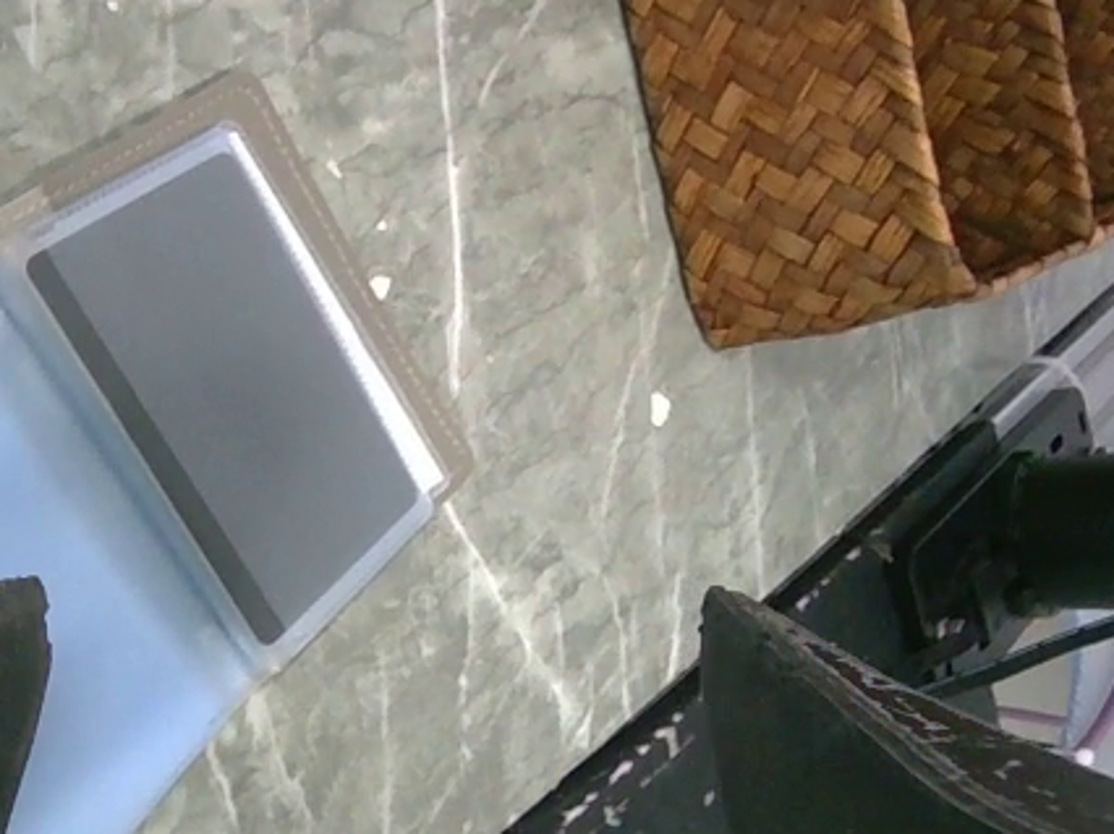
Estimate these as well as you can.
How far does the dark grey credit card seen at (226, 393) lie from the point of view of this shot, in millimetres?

Around 220 millimetres.

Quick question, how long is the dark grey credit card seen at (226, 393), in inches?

Best guess, 3.3 inches.

